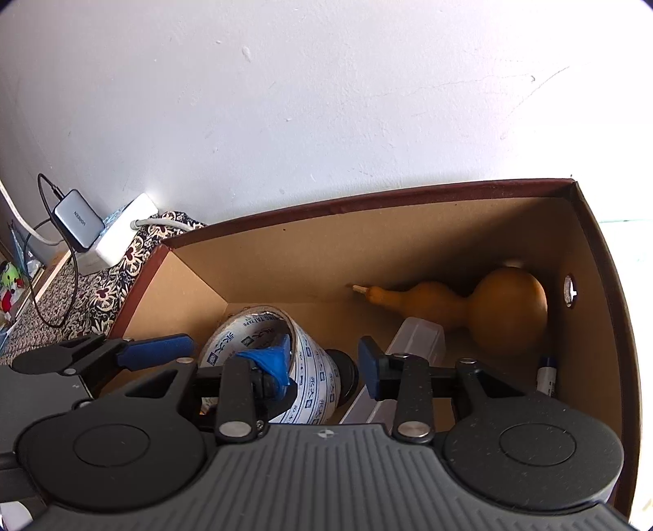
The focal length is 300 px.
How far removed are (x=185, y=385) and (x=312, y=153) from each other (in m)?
0.210

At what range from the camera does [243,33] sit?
0.168 meters

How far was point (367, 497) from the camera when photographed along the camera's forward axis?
0.127 ft

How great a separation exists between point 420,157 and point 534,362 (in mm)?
169

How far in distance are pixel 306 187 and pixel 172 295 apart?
0.155 m

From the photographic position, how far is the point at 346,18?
14.6 cm

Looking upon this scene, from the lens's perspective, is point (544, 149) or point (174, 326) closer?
point (544, 149)

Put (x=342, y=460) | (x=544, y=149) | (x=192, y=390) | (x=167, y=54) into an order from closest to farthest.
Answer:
(x=342, y=460) → (x=192, y=390) → (x=544, y=149) → (x=167, y=54)

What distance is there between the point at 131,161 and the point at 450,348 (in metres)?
0.396

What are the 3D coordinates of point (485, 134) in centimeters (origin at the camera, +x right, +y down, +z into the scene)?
(11.0, -9.1, 17.6)

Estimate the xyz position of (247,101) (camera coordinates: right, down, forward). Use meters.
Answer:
(-0.064, -0.132, 0.215)

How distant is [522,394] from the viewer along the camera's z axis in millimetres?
62

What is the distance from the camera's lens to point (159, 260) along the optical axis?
0.794 ft

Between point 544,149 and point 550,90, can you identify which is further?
point 544,149

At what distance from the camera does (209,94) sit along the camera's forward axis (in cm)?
21.6

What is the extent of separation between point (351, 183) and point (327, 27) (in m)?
0.129

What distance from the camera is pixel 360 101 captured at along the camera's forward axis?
19.1 cm

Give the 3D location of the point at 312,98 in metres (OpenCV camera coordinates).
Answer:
(-0.010, -0.122, 0.200)

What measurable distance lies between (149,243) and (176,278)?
55 millimetres

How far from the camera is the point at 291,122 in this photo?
22.1 centimetres

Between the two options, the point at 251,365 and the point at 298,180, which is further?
the point at 298,180

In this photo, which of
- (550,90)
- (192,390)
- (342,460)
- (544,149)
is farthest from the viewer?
(544,149)

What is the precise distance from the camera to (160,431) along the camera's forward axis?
0.050 m
